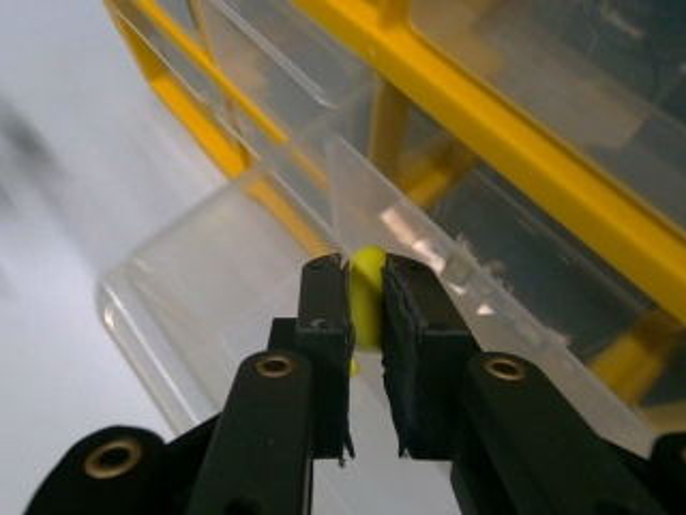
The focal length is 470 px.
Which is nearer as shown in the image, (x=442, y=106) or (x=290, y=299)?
(x=442, y=106)

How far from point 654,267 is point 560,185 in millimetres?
25

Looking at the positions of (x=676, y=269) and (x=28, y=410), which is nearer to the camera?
(x=676, y=269)

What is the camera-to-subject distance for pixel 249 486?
0.05 m

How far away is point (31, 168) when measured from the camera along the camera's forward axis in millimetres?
364

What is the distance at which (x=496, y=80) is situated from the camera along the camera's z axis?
0.364 ft

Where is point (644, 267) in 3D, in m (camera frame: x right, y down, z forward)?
(0.064, 0.002, 0.102)

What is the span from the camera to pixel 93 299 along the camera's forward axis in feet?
1.06

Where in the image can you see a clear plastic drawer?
[215, 290]

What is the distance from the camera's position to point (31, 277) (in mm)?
325

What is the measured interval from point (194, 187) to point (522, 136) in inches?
11.52

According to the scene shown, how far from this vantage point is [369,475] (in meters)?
0.27

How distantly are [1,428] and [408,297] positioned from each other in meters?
0.32

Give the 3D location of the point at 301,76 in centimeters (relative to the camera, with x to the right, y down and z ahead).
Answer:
(-1.3, -5.7, 14.5)

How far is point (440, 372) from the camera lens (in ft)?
0.24

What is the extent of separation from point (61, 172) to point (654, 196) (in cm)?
39.7

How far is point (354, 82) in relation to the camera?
13.7cm
